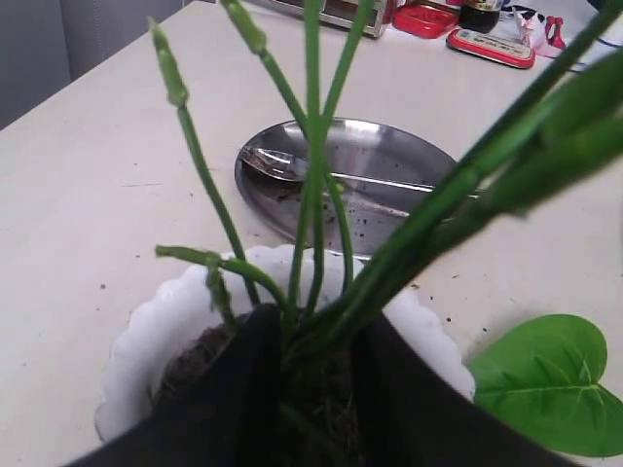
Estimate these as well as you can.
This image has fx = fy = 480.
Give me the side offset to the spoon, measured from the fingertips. It's 2.3 centimeters left.
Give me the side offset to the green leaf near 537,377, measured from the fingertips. It's 12.3 centimeters right.
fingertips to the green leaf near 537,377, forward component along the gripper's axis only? About 11.5 centimeters, forward only.
